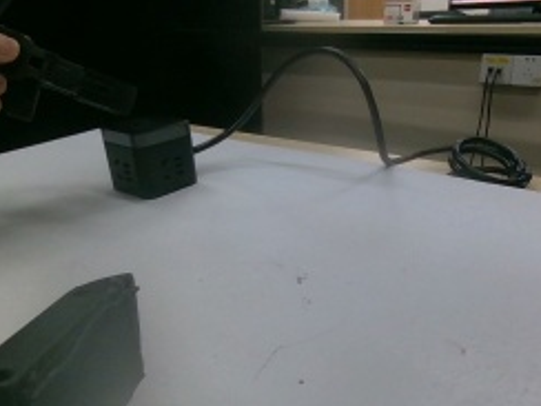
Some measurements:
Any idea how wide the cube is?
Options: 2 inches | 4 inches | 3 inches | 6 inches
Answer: 3 inches
